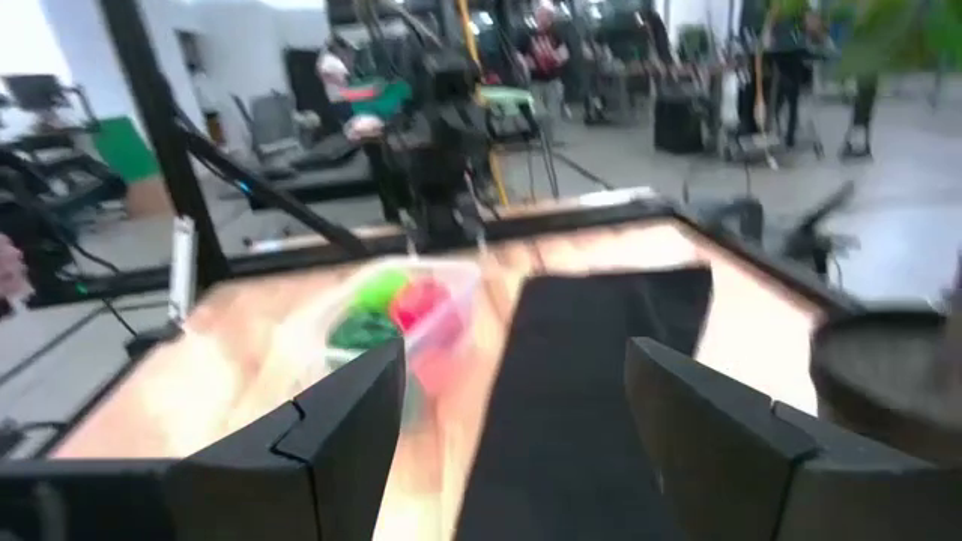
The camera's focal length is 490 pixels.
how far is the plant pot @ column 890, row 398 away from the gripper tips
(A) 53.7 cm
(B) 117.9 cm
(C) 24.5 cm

(C)

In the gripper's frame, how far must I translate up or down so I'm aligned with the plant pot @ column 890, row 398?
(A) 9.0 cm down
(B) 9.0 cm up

(A)

